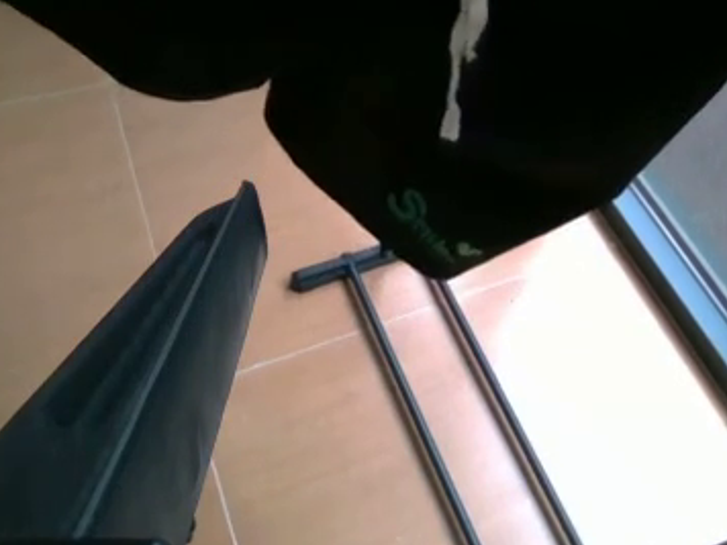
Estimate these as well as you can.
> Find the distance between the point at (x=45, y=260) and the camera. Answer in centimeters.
138.8
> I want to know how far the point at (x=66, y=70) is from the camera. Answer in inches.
65.8
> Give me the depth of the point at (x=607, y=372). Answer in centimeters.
126.9
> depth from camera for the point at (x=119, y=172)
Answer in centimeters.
151.1
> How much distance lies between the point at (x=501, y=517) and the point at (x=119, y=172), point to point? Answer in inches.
42.1
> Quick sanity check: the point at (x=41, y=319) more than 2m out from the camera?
No
